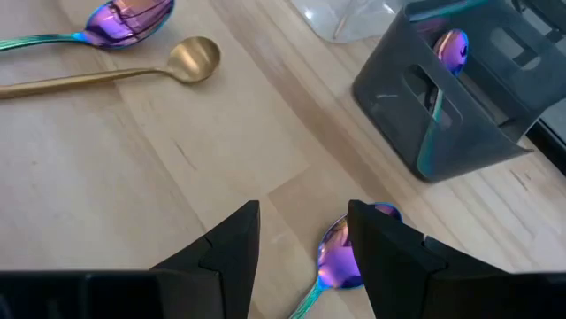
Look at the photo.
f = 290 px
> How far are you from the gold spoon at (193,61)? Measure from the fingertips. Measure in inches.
around 5.9 in
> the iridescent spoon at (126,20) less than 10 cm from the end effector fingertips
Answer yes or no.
no
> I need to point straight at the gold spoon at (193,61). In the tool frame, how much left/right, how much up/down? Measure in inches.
2.9 in to the left; 1.9 in up
